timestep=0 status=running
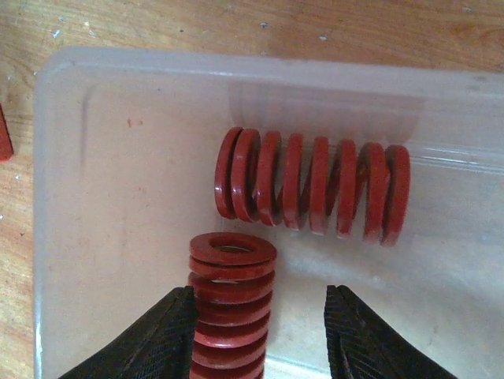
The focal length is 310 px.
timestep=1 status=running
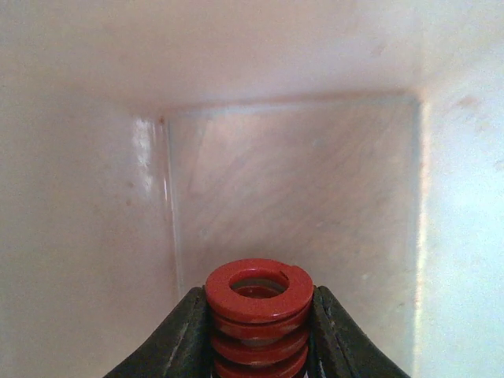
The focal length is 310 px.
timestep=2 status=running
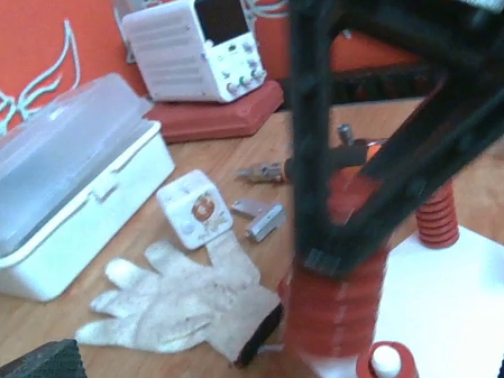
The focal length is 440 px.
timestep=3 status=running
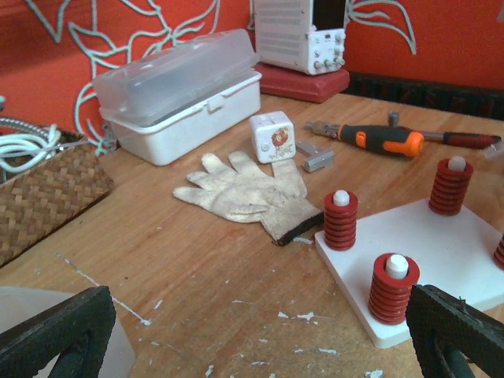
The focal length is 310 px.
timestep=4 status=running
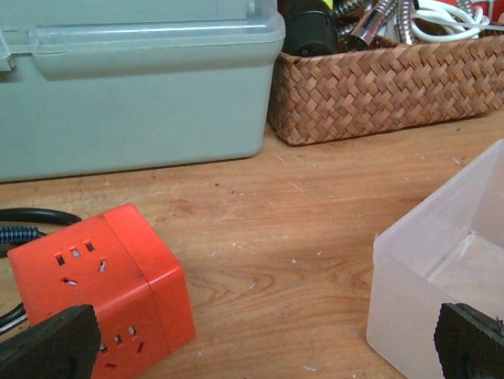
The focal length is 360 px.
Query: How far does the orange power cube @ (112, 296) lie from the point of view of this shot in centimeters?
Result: 14.2 centimetres.
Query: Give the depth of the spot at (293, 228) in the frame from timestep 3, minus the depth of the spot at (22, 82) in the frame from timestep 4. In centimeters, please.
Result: 8.8 centimetres.
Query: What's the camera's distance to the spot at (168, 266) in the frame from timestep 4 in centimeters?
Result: 15.5 centimetres.
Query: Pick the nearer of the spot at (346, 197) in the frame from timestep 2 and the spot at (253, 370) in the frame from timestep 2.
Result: The spot at (346, 197) in the frame from timestep 2.
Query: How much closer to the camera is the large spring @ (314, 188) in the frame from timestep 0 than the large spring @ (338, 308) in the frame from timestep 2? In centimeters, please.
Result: 3.7 centimetres.
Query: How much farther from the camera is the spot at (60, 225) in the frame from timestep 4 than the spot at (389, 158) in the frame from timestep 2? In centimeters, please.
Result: 12.2 centimetres.
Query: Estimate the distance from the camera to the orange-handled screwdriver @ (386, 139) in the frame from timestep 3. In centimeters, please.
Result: 41.9 centimetres.
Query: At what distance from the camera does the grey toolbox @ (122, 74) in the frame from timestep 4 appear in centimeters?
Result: 24.8 centimetres.
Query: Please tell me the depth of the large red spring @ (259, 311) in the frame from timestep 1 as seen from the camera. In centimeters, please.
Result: 7.2 centimetres.
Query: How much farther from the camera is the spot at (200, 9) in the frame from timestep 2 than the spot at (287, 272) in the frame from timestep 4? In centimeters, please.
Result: 36.1 centimetres.
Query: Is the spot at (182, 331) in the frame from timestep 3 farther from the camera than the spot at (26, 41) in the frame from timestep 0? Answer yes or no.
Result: Yes.
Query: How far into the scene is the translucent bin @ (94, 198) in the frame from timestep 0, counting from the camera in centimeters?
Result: 13.8 centimetres.
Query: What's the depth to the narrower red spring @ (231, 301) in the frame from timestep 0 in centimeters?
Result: 9.2 centimetres.
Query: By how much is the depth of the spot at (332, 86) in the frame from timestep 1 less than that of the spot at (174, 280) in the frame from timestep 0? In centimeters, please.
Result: 3.2 centimetres.
